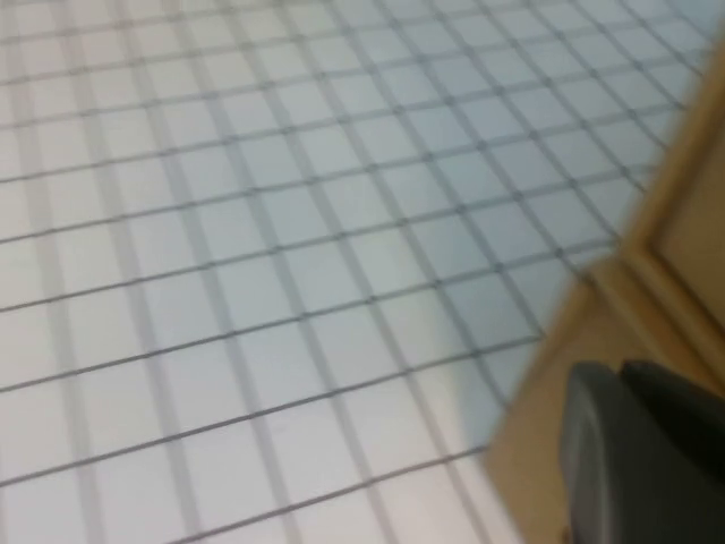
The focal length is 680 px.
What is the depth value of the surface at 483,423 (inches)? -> 13.7 inches
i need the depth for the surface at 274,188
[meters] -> 0.440 meters
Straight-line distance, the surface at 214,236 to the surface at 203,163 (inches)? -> 2.5 inches
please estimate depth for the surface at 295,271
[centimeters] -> 39.8 centimeters
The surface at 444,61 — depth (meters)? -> 0.543 meters
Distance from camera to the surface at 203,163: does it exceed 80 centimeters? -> nope
